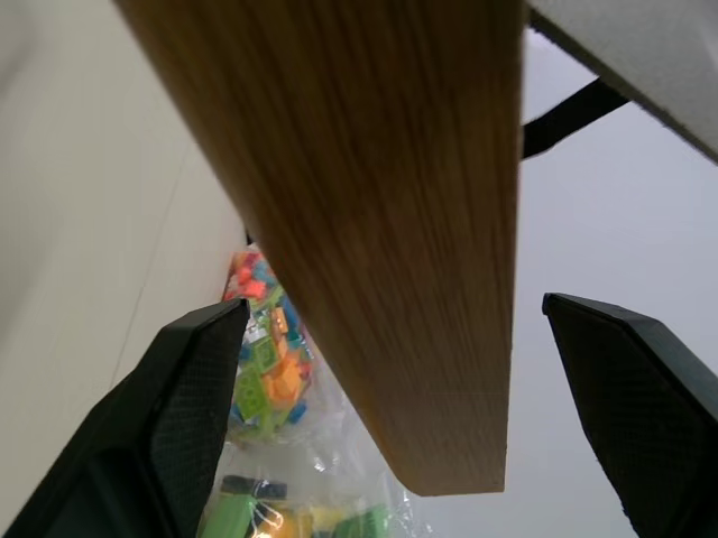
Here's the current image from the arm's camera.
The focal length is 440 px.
The camera sees the point at (333, 313) at a depth of 8.6 cm.
The camera's distance to the point at (559, 312) comes out to 9.5 cm.
Along the camera's viewing axis, the point at (337, 341) is 9.3 cm out.
The estimated depth of the point at (430, 368) from the camera is 10.0 cm.
Along the camera's viewing axis, the point at (503, 315) is 8.7 cm out.
The camera is separated from the point at (465, 262) by 7.5 cm.
The camera's distance to the point at (599, 419) comes out to 8.1 cm.
